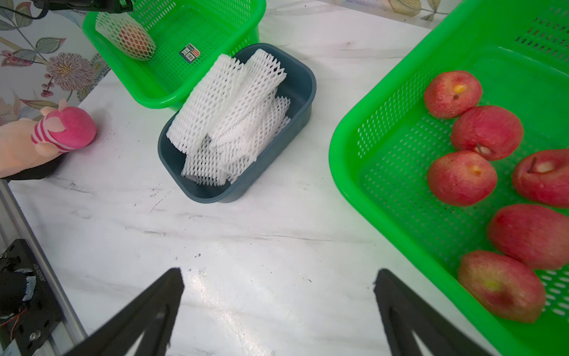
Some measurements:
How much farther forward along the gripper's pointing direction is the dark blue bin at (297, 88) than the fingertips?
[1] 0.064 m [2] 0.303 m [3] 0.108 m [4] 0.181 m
[2] 0.303 m
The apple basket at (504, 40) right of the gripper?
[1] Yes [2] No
[1] Yes
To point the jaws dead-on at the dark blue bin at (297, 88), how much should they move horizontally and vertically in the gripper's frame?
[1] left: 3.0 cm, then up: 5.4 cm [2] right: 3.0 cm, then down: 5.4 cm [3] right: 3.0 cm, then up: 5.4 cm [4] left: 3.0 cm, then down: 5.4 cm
[3] right: 3.0 cm, then up: 5.4 cm
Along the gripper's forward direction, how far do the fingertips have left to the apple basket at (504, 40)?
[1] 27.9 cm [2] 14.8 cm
[1] 27.9 cm
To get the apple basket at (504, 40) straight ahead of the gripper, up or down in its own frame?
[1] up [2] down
[1] up
